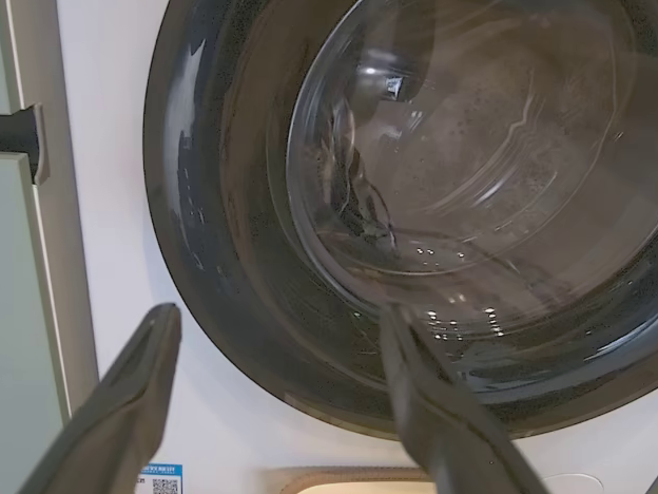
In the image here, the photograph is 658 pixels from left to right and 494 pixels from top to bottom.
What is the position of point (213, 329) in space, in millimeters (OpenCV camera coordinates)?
(-85, 62, 377)

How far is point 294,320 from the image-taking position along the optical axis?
400 millimetres

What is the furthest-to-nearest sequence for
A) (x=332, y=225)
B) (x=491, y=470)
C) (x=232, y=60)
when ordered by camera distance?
1. (x=332, y=225)
2. (x=232, y=60)
3. (x=491, y=470)

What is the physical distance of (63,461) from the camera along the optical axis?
0.070m

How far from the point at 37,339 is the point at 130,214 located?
149mm

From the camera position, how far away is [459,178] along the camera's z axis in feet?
1.316

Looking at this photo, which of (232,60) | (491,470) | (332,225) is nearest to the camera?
(491,470)

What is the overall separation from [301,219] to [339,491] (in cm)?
28.9

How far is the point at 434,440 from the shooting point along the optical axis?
0.249 ft

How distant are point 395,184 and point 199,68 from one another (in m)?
0.173

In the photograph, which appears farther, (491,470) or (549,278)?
(549,278)

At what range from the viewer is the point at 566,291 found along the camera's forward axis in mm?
425

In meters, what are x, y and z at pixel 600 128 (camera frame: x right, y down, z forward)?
(0.194, -0.085, 0.385)

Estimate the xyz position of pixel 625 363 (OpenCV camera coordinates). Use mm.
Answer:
(232, 92, 423)

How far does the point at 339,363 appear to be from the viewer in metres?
0.418

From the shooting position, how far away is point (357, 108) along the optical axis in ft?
1.187

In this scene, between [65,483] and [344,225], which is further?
[344,225]

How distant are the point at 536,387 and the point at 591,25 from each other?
0.273m

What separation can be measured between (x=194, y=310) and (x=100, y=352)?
0.374 feet

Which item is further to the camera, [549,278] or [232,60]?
[549,278]

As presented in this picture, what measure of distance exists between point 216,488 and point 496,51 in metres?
0.471

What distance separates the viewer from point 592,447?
53.6cm

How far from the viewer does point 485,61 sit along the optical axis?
359 mm
